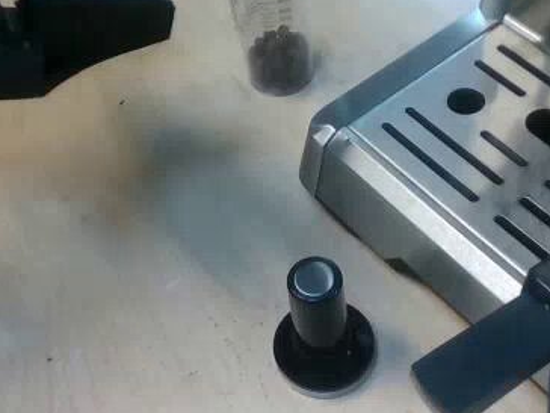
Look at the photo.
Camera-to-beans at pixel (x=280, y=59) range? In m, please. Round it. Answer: Around 0.54 metres.
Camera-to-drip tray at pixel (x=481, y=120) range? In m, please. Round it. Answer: Around 0.46 metres.
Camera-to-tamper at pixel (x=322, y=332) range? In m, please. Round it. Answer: Around 0.42 metres.
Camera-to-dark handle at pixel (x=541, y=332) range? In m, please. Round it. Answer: Around 0.28 metres.
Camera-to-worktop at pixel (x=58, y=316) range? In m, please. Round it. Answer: Around 0.50 metres.
